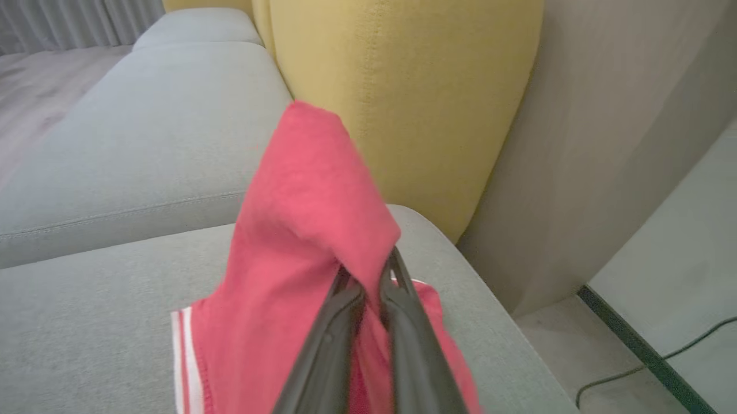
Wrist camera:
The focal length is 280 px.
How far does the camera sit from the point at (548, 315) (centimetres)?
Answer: The depth is 80.1 centimetres.
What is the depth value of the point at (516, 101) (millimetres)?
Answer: 440 millimetres.
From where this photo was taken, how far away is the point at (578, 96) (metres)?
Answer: 0.413 metres from the camera.
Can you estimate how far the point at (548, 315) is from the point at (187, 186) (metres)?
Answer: I'd say 0.933 metres.
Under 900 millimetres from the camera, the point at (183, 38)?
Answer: No.
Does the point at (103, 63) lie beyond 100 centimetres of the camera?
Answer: Yes.
